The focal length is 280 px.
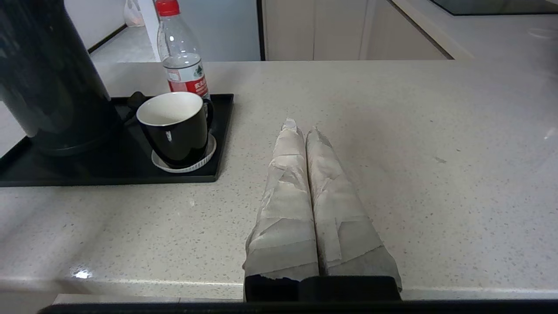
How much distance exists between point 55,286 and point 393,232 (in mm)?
407

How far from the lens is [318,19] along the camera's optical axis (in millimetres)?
1794

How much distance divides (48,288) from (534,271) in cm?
56.0

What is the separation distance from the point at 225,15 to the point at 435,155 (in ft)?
5.224

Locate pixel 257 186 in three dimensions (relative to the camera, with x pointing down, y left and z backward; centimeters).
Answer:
(4.1, 3.1, -40.2)

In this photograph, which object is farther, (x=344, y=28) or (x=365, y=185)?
(x=344, y=28)

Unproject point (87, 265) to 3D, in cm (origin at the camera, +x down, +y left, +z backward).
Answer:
(12.6, 22.4, -32.4)

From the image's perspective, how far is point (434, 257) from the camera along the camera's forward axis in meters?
0.331

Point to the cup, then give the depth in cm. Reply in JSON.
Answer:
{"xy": [174, 126], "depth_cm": 37.3}

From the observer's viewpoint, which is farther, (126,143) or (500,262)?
(126,143)

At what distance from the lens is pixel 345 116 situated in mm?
530

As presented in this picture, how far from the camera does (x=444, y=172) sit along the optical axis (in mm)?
427

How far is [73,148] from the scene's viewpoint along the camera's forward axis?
0.451 meters

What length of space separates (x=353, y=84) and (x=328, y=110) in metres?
0.122

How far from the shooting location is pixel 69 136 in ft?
1.463

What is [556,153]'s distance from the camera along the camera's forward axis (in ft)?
1.499

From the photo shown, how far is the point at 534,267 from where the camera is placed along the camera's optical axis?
32.1cm
